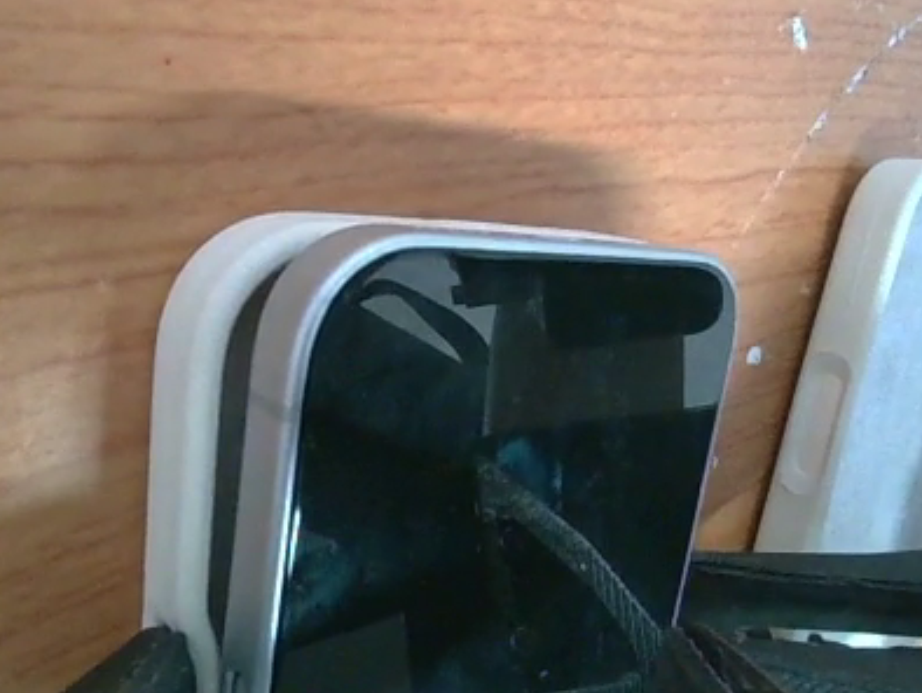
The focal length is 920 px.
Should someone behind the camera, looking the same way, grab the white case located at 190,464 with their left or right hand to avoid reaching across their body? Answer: Left
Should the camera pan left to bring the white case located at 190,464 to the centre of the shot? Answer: Yes
